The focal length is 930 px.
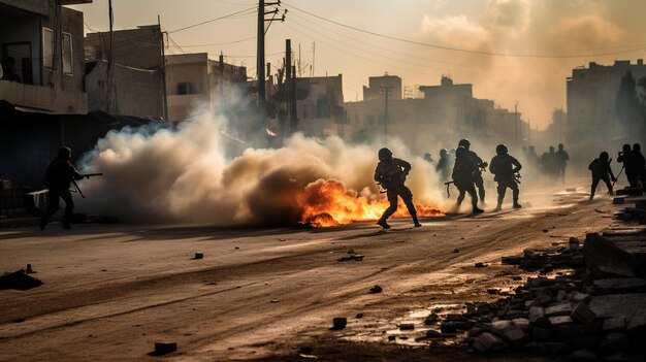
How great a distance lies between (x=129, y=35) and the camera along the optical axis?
61281 mm

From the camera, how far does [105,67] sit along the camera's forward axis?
48.3 metres

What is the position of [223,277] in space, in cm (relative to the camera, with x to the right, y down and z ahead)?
(-116, 113, 1086)

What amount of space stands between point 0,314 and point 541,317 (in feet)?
15.9

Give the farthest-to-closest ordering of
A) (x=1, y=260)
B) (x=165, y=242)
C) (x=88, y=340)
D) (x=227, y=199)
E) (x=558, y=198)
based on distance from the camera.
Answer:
(x=558, y=198) → (x=227, y=199) → (x=165, y=242) → (x=1, y=260) → (x=88, y=340)

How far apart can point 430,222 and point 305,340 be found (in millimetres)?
14706

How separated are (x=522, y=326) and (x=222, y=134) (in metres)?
36.6

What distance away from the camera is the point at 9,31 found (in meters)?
35.5

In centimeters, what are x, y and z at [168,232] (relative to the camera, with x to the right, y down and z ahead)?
(-334, 112, 2011)

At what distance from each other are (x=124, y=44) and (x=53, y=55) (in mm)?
24493

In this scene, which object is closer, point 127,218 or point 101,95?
point 127,218

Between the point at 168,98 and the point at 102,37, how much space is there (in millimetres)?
9425

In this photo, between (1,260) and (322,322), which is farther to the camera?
(1,260)

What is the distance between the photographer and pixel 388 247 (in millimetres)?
14633

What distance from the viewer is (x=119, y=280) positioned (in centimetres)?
1077

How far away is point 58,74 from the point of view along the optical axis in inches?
1453

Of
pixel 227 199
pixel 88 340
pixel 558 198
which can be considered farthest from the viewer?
pixel 558 198

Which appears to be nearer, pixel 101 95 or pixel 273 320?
pixel 273 320

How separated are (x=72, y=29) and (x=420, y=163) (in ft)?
52.5

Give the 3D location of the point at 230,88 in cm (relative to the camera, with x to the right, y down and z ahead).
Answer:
(-736, -740, 7400)

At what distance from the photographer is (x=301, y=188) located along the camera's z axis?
75.6ft

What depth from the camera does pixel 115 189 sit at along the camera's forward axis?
89.8 ft

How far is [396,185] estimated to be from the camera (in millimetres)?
20344
